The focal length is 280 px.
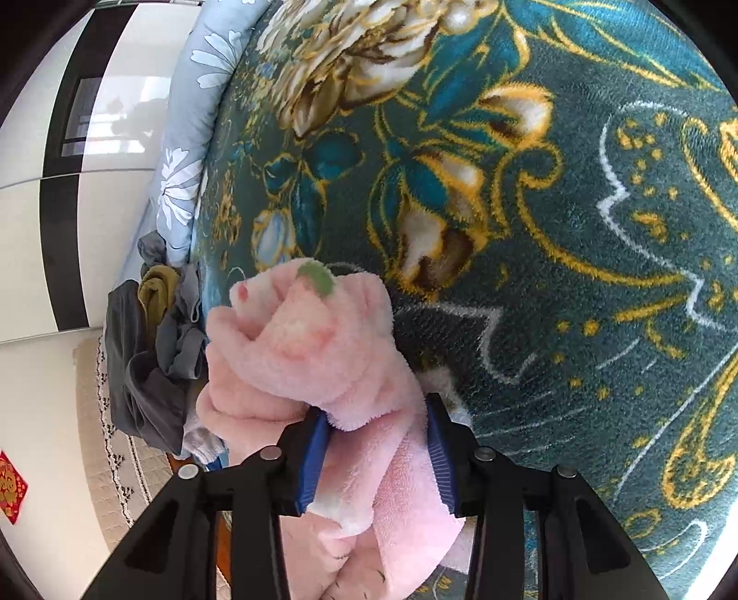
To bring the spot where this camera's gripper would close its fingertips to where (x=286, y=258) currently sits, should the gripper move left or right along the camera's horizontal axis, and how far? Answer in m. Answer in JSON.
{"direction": "left", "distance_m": 0.065}

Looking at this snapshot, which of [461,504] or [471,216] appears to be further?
[471,216]

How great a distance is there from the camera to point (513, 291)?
0.091 m

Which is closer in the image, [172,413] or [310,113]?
[310,113]

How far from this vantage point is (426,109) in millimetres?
103

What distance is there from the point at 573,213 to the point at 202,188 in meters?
0.540

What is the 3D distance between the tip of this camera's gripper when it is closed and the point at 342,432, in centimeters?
2.8

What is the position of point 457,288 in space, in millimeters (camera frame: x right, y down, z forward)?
(33, -14, 108)

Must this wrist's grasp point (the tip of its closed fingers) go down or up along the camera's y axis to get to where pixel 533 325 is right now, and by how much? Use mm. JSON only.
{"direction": "up", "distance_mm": 36}

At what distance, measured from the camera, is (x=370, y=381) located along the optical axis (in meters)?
0.102

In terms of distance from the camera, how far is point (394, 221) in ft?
0.415

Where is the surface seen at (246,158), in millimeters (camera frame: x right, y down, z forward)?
(-138, -183, 251)

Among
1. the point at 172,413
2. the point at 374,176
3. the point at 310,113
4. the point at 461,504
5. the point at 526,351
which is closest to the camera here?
the point at 461,504

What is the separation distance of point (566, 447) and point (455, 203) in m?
0.103

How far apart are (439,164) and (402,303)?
0.212 feet

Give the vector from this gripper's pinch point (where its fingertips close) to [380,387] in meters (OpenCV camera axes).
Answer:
(0.002, -0.013, -0.026)

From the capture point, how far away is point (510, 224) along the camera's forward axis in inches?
3.45

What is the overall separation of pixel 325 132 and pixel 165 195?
458 mm

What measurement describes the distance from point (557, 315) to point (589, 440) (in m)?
0.048

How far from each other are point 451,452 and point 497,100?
0.431ft

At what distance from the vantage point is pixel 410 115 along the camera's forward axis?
0.109 metres

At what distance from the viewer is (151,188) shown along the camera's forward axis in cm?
54.5

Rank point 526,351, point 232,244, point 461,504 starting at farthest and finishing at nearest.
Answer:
point 232,244, point 526,351, point 461,504

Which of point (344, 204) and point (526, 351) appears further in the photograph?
point (344, 204)

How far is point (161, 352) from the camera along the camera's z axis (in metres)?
0.387

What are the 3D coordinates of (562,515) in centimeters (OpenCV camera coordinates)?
(4.8, 4.8, 4.7)

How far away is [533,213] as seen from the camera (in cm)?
8.1
